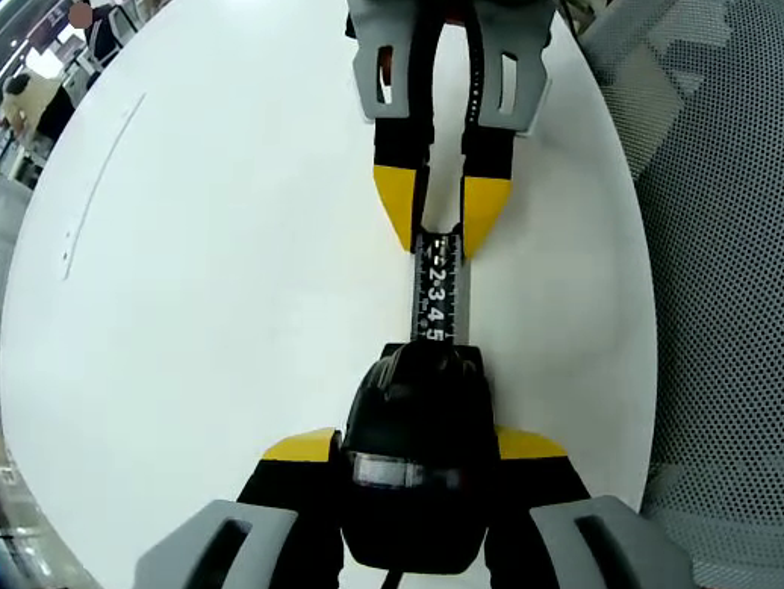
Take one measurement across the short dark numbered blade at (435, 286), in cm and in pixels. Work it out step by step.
Physical size ≈ 2.7 cm
Opposite edges: (415, 286), (465, 286)
Size in the image = 465 - 415 = 50 px
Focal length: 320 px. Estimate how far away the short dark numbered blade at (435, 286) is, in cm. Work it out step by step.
Distance = focal length · physical size / size in the image = 320 · 2.7 / 50 = 17.3 cm
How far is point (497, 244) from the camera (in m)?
0.177
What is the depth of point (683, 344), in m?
0.155
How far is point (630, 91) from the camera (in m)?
0.205
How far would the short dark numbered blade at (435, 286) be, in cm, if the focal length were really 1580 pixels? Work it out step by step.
Distance = focal length · physical size / size in the image = 1580 · 2.7 / 50 = 85.3 cm
